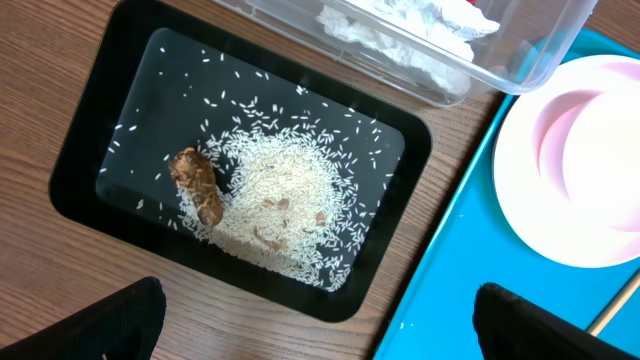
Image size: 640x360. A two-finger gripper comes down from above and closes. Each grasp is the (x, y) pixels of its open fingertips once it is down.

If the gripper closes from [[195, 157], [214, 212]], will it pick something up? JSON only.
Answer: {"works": false, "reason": "too_narrow"}

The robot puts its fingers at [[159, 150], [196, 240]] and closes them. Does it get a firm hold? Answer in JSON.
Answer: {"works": false, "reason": "slips"}

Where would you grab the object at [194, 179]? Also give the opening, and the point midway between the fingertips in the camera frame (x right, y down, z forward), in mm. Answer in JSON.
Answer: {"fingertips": [[182, 201], [227, 168]], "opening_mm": 51, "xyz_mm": [-101, 4, 283]}

